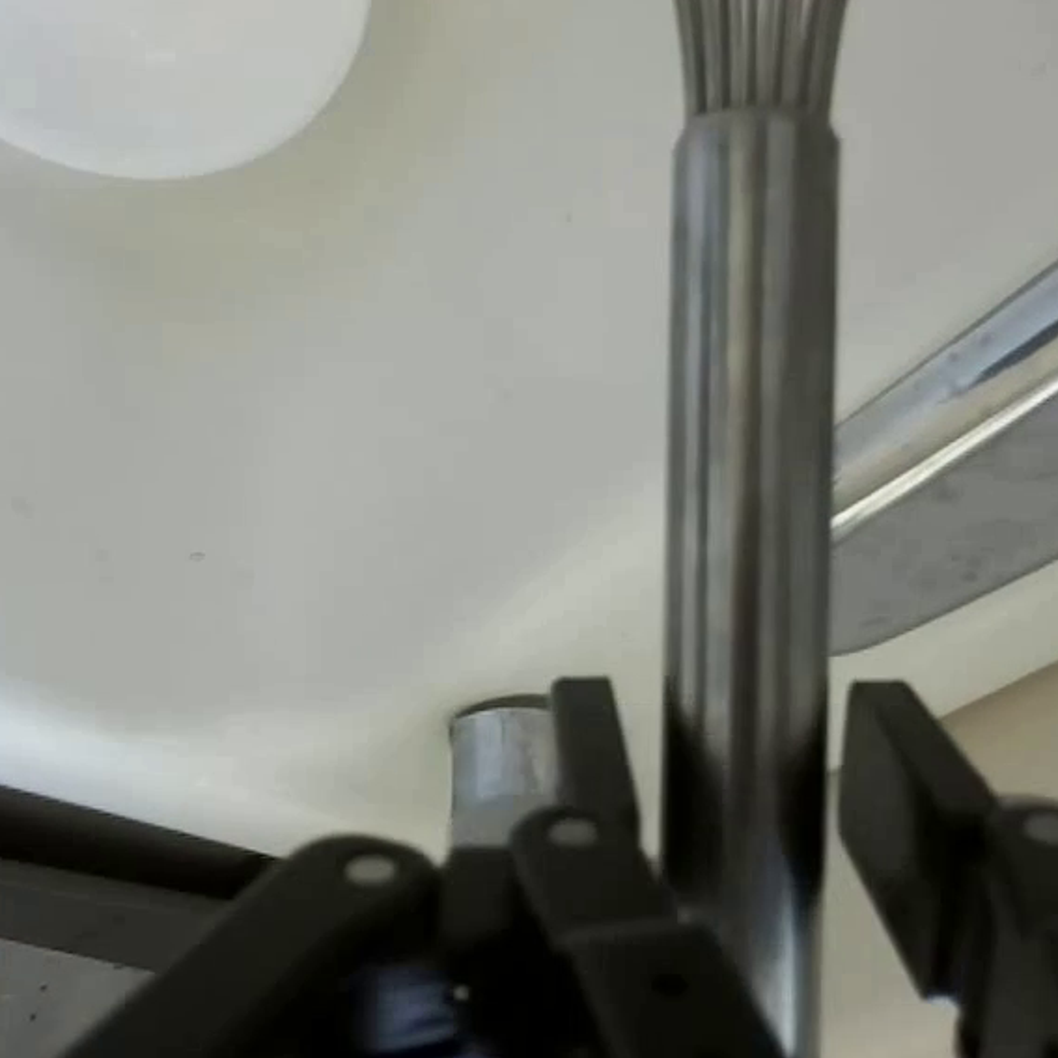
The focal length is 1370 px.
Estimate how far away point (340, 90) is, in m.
0.41
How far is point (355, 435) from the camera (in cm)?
40.9
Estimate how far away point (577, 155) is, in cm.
41.9
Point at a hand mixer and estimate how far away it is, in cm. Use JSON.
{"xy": [752, 489], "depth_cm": 15.8}
